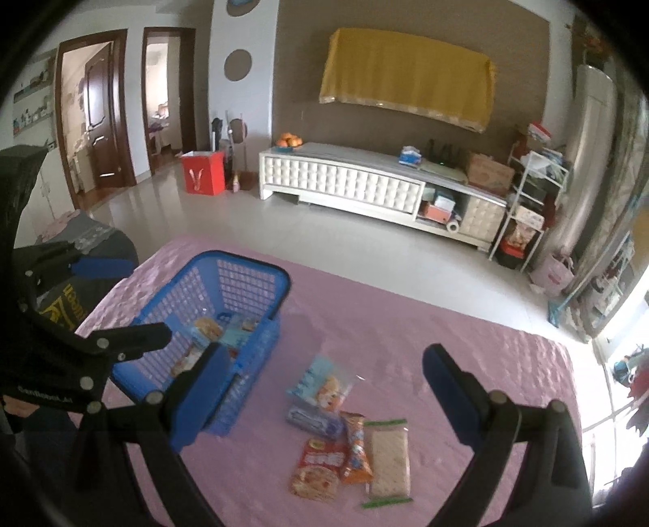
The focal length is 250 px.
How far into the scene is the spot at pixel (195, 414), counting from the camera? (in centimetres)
Somewhere near 7.0 centimetres.
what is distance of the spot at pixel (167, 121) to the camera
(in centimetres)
Close to 283.3 centimetres.
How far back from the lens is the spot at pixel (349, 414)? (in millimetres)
Its depth is about 311 millimetres.
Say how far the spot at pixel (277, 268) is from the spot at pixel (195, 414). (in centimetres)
approx 29.8 centimetres
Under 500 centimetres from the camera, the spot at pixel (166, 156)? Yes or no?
yes
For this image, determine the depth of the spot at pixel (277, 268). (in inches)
Close to 14.2 inches.
